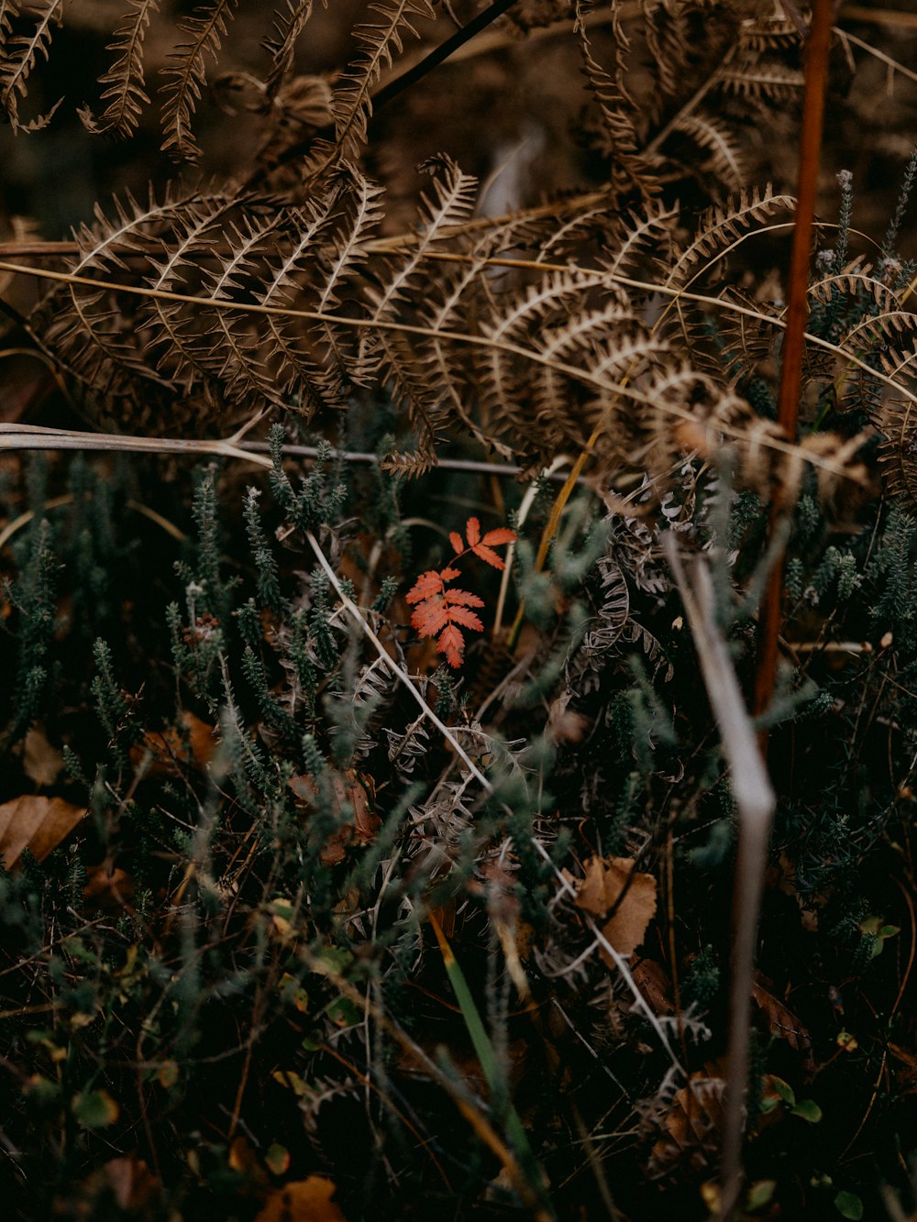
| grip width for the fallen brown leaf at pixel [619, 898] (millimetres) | 35 |
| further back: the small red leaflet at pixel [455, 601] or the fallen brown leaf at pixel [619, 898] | small red leaflet |
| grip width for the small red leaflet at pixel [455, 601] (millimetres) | 30 |
